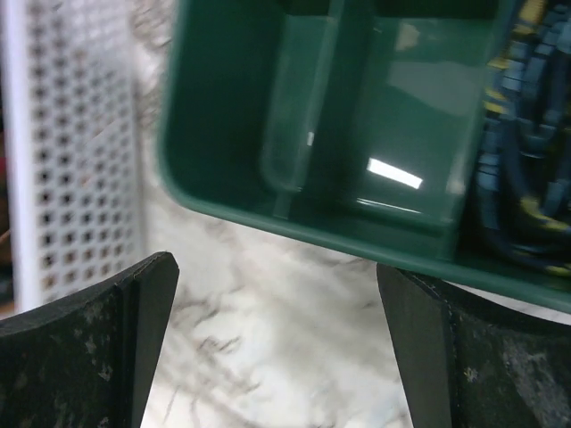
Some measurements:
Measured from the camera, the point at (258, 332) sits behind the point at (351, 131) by 33 millimetres.
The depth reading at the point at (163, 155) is 148 millimetres.
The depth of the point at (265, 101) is 206 millimetres.
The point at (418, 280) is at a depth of 106 millimetres.
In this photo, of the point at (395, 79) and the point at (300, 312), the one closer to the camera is the point at (395, 79).
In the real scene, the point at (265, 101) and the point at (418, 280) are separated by 144 millimetres, point to point.
